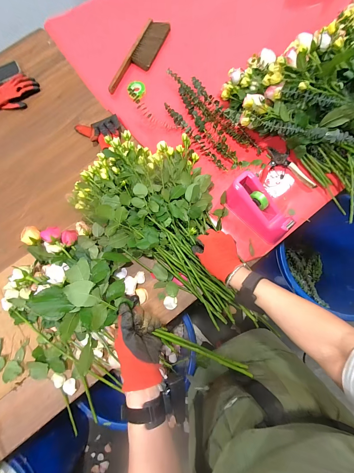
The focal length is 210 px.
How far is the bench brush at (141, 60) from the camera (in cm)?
75.5
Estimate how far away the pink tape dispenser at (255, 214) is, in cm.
56.7
